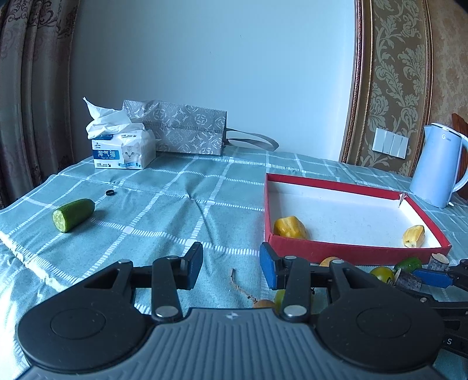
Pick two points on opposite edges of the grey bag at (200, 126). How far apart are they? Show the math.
True size ≈ 11.8 cm
Opposite edges: (196, 153), (203, 107)
Size in the image = √((203 - 196)² + (153 - 107)²) = 47 px
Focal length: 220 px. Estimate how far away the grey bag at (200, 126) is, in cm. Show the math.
Depth = focal length × true size / size in the image = 220 × 11.8 / 47 = 55.2 cm
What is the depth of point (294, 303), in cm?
6.3
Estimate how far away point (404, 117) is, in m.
0.624
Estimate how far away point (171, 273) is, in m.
0.086
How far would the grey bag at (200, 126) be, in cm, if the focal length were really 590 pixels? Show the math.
Depth = focal length × true size / size in the image = 590 × 11.8 / 47 = 148.1 cm
